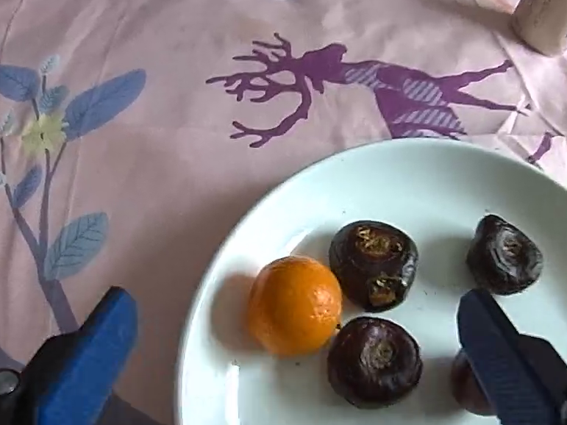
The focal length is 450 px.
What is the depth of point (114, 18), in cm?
31.8
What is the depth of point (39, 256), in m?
0.202
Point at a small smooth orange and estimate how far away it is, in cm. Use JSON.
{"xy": [293, 306], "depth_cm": 16.4}
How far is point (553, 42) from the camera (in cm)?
35.9
